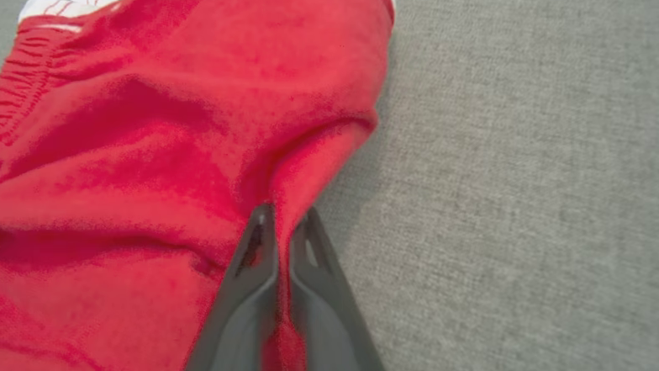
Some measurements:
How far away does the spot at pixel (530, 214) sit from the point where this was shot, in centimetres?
12.5cm

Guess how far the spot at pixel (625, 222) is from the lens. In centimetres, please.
12.2cm

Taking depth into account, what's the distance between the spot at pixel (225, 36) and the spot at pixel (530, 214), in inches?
4.0in

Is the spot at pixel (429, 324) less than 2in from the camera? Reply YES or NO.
NO

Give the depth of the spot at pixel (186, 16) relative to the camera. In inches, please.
5.3in

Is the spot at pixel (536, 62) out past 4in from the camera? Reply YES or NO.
YES

